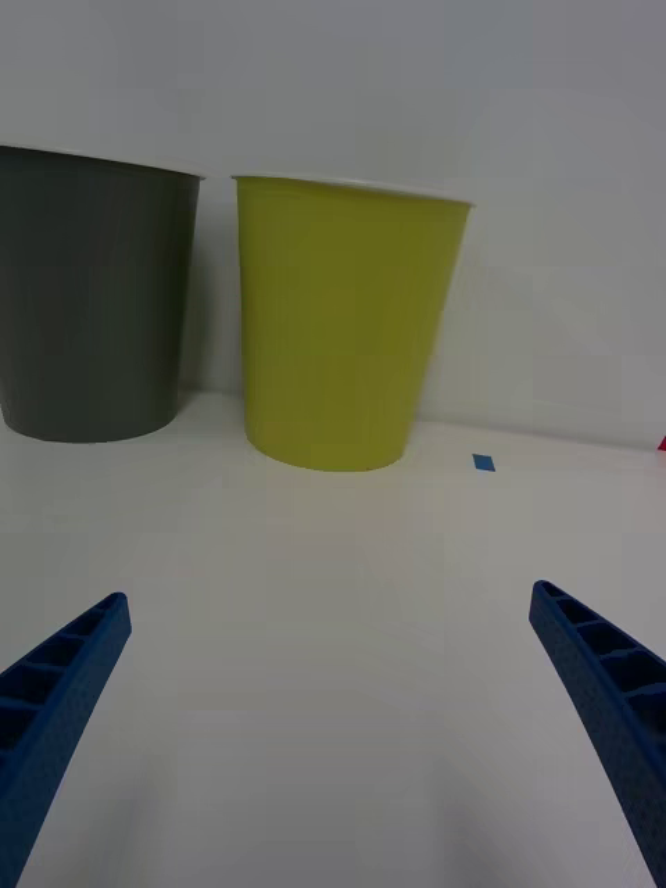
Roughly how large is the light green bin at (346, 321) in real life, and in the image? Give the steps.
Real size ~ 22.6 cm
Opposite edges: (322, 469), (354, 186)
Apparent size = sqrt((354 - 322)**2 + (469 - 186)**2) = 285 px
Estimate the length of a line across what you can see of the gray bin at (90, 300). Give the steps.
Real size ~ 22.7 cm
Opposite edges: (72, 442), (100, 160)
Apparent size = sqrt((100 - 72)**2 + (442 - 160)**2) = 283 px
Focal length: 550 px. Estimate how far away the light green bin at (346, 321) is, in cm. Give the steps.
Depth = focal length * real size / apparent size = 550 * 22.6 / 285 = 43.6 cm
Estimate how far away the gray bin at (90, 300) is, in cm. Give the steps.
Depth = focal length * real size / apparent size = 550 * 22.7 / 283 = 44.1 cm
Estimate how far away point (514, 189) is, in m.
0.524
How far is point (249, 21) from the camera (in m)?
0.480
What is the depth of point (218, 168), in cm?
53.6
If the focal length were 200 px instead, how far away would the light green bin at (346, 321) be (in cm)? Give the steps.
Depth = focal length * real size / apparent size = 200 * 22.6 / 285 = 15.9 cm
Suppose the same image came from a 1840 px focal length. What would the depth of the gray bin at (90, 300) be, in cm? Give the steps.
Depth = focal length * real size / apparent size = 1840 * 22.7 / 283 = 147.6 cm
